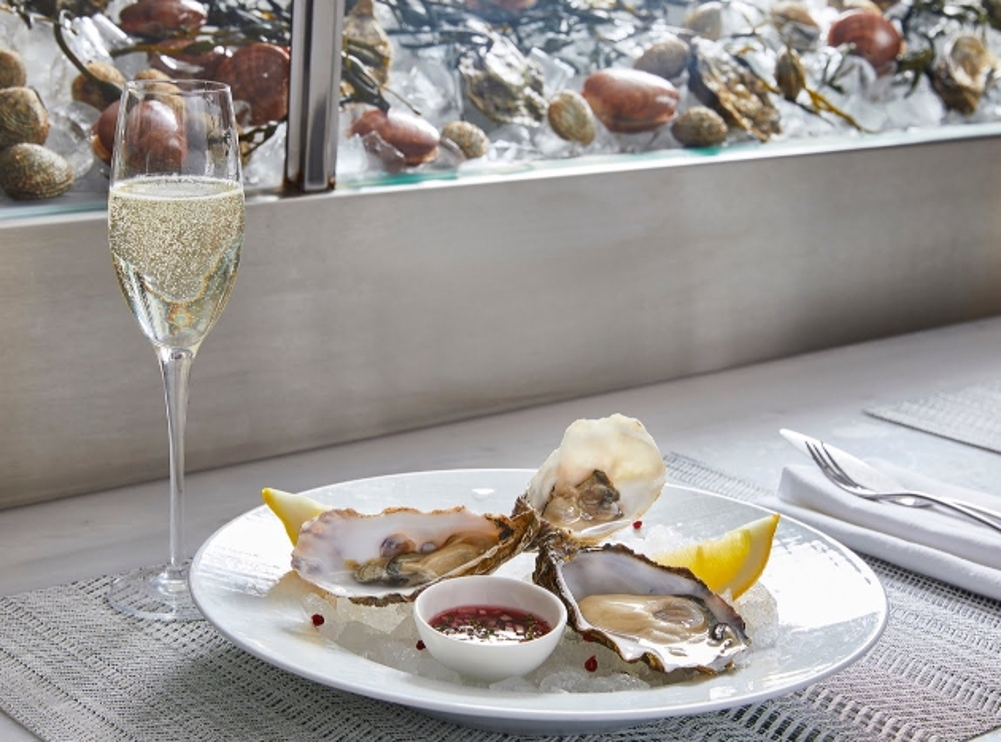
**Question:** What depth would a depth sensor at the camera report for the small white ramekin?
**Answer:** 79.6 cm

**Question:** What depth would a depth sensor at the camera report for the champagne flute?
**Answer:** 90.9 cm

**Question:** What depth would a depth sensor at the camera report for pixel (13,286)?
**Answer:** 110.1 cm

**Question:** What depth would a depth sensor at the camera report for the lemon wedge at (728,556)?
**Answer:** 87.8 cm

